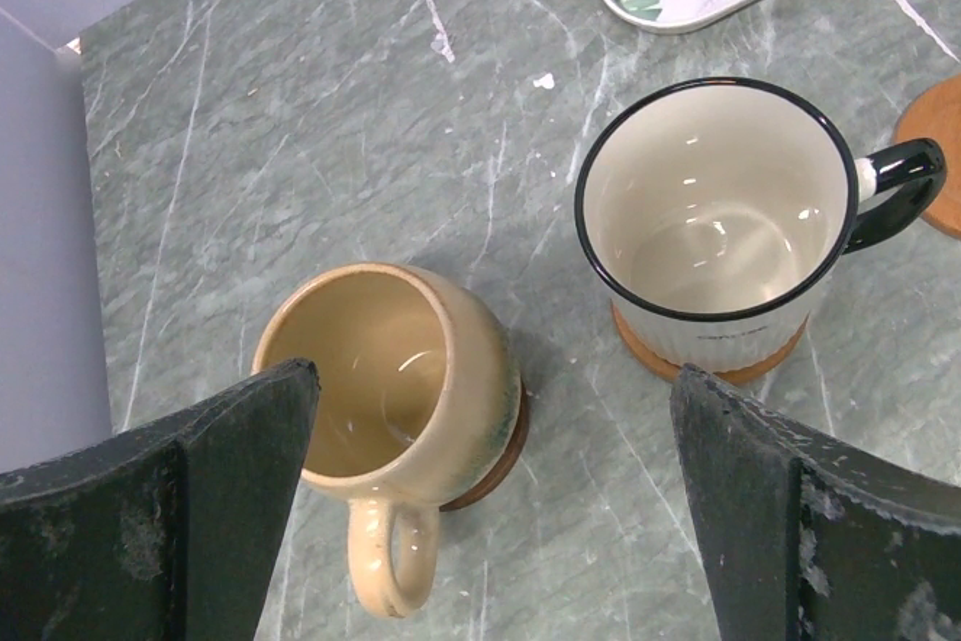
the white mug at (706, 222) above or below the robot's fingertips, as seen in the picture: Above
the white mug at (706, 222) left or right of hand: Right
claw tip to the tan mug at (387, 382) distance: 16.6 cm
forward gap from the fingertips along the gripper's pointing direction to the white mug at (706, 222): 12.7 cm
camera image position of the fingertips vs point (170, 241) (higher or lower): Lower
